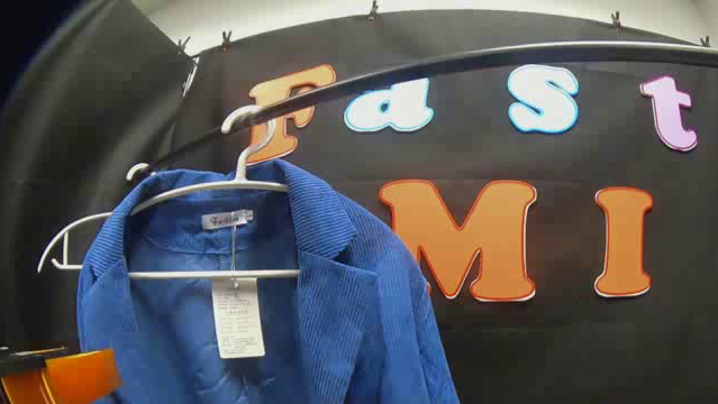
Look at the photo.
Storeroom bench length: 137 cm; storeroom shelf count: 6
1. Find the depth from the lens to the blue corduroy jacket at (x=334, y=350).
340 mm
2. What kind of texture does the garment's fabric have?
It has fine raised ridges running along it, like corduroy.
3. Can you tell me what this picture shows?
A blue jacket hangs on a white hanger from a dark rail, in front of a black backdrop decorated with large colourful letters.
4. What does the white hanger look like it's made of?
Probably plastic
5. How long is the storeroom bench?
The storeroom bench is 137 cm long.
